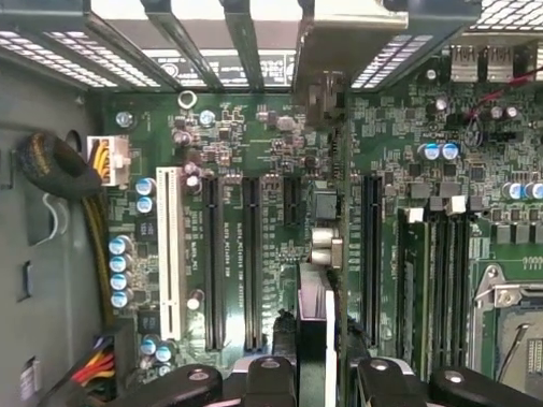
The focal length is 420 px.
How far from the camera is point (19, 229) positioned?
0.538 ft

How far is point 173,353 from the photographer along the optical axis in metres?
0.226

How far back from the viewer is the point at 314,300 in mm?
135

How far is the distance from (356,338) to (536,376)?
0.526 feet

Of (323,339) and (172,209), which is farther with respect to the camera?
(172,209)

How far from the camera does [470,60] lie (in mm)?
197

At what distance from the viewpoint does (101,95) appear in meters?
0.218

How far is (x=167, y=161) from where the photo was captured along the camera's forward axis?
0.723 feet

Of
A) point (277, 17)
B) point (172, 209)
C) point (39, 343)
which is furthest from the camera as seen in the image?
point (172, 209)

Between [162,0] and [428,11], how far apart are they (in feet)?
0.224

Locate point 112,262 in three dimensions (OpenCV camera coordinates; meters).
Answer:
(-0.079, 0.029, 0.215)

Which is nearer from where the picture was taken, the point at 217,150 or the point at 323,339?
the point at 323,339

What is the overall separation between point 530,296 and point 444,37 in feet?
0.544

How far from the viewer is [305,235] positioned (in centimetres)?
22.2

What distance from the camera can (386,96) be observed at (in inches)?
8.47

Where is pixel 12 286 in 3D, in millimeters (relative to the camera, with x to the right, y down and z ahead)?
(-94, 30, 159)

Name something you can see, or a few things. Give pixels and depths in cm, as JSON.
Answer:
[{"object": "processor socket", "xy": [540, 330], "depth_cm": 22.0}, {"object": "green motherboard", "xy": [265, 131], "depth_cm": 21.9}, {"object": "gpu", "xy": [317, 292], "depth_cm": 13.9}]

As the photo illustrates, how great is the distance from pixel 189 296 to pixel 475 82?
0.180 meters
